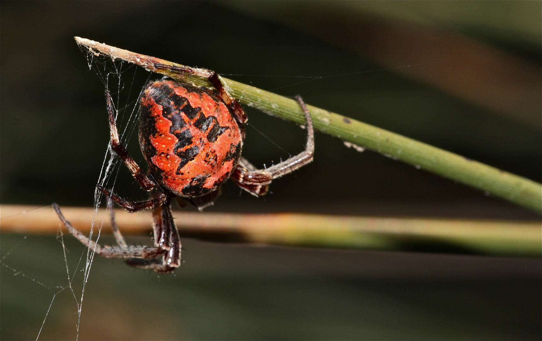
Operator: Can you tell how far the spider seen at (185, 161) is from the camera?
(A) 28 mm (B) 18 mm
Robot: (A) 28 mm
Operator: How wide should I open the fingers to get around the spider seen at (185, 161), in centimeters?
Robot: 1.5 cm
